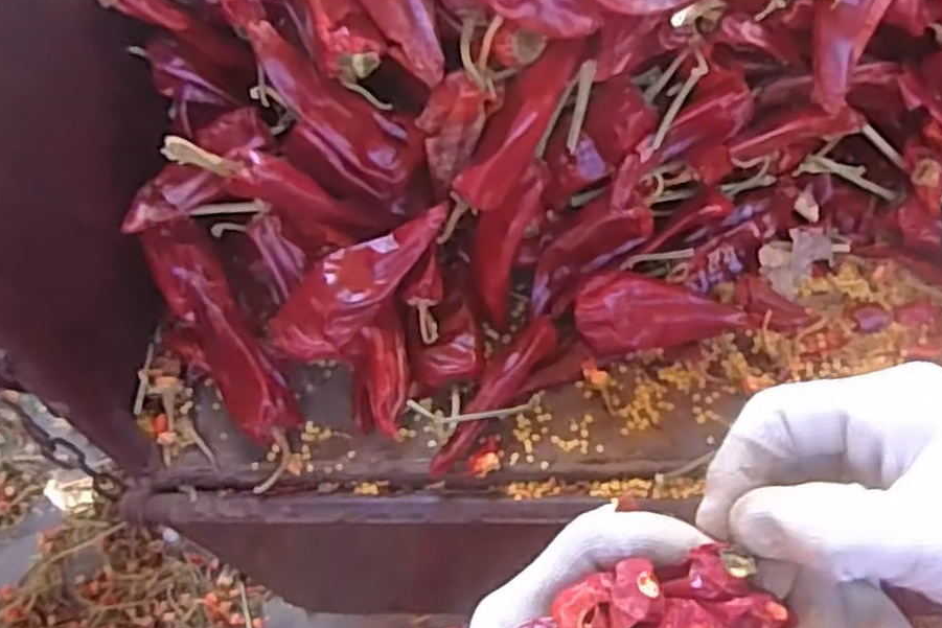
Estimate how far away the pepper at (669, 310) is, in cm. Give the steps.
Edges: (583, 341), (744, 315)
True size ≈ 8.0 cm
Apparent size = sqrt((744 - 583)^2 + (341 - 315)^2) = 163 px
Focal length ≈ 840 px
Distance from the camera = focal length * true size / apparent size = 840 * 8.0 / 163 = 41.2 cm
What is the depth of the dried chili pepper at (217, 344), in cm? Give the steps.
Edges: (161, 223), (279, 440)
True size ≈ 12.2 cm
Apparent size = sqrt((279 - 161)^2 + (440 - 223)^2) = 247 px
Distance from the camera = focal length * true size / apparent size = 840 * 12.2 / 247 = 41.5 cm
